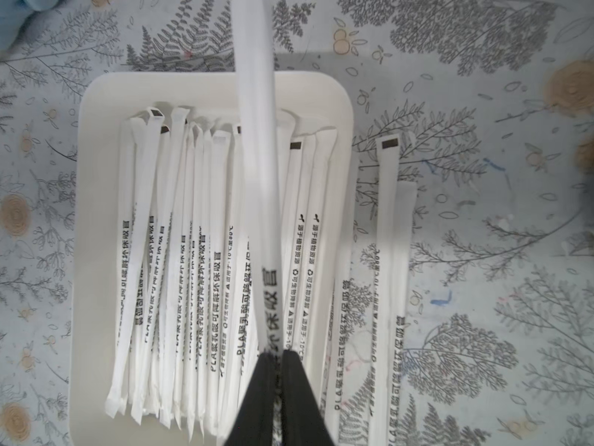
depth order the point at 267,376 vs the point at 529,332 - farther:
point at 529,332
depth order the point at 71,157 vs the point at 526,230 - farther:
point at 71,157
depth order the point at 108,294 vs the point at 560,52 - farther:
point at 108,294
